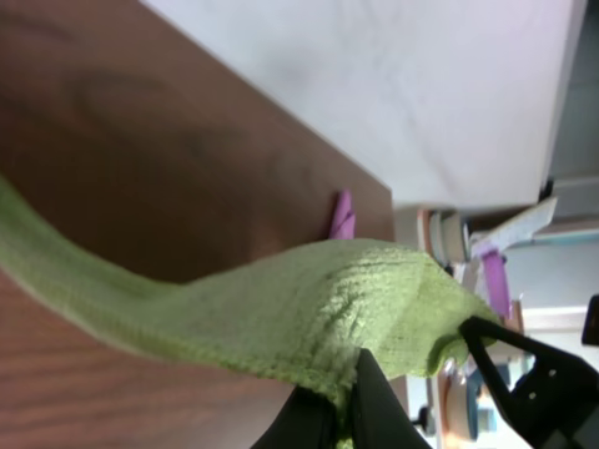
the spot at pixel x=379, y=388-the spot at pixel x=459, y=413 closer to camera	the spot at pixel x=379, y=388
the spot at pixel x=449, y=26 depth value	46 centimetres
straight-line distance the spot at pixel x=39, y=372 to the spot at pixel x=459, y=413	123 centimetres
the spot at pixel x=69, y=80 vs the spot at pixel x=1, y=258 nearer	the spot at pixel x=1, y=258
the spot at pixel x=39, y=372 depth estimate	25 centimetres
direct distance the spot at pixel x=99, y=408–the spot at pixel x=1, y=258	12 centimetres
